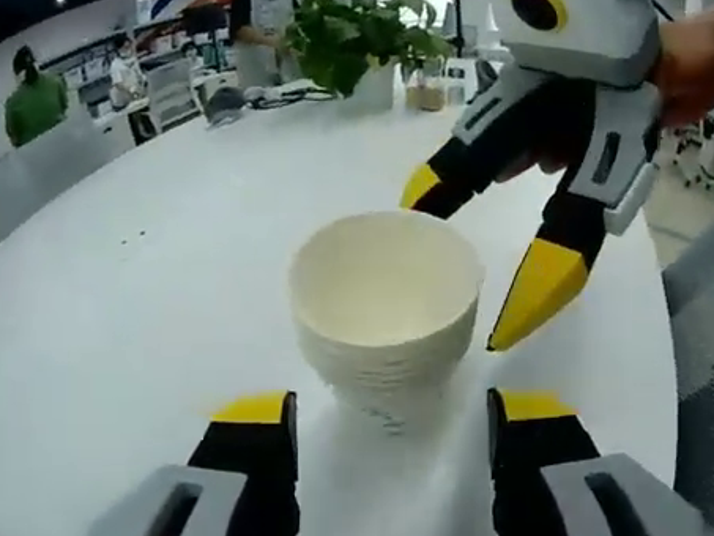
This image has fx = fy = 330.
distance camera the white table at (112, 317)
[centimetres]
28.0
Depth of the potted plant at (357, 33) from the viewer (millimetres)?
539
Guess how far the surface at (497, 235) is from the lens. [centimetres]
31.4
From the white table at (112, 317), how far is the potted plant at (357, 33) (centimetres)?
62.9
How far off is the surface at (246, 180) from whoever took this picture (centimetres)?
48.4
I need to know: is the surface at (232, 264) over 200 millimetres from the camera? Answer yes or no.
Yes
